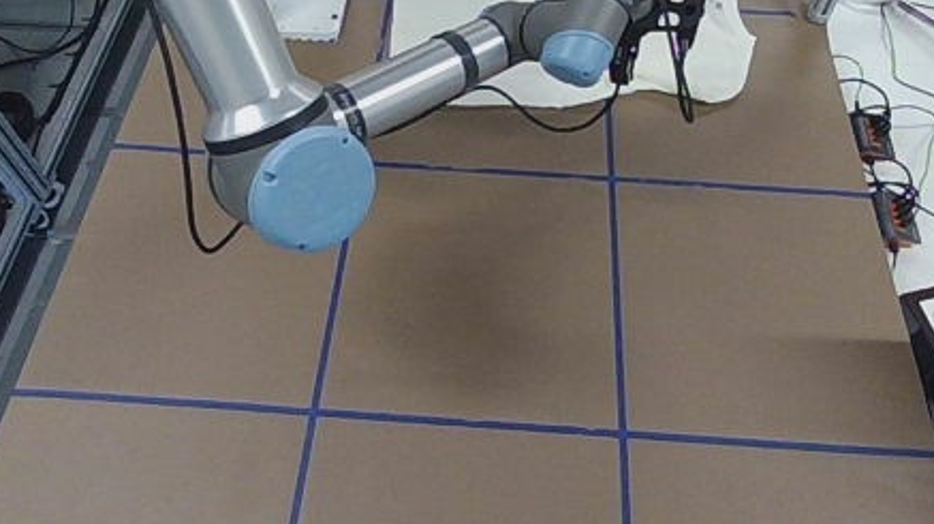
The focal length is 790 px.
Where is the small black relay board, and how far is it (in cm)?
(873, 131), 138.1 cm
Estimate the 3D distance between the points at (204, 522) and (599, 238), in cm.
65.4
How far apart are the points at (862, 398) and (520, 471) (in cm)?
46.2
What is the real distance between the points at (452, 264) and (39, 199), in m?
1.500
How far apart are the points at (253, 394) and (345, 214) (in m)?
0.439
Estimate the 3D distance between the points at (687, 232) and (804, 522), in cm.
41.9
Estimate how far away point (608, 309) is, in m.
1.113
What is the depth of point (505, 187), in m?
1.231
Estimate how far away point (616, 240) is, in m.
1.178
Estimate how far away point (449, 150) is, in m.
1.274
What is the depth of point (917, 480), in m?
0.975
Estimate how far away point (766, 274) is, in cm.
114.6
